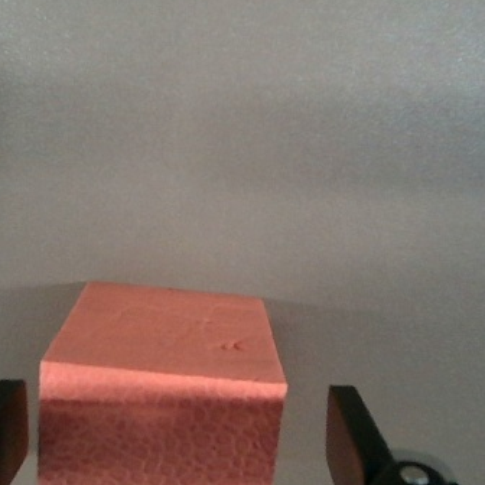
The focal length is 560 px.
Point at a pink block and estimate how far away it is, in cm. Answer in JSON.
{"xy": [165, 380], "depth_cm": 13.2}
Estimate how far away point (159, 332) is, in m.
0.156
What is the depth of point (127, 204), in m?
0.186
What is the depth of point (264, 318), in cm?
17.5
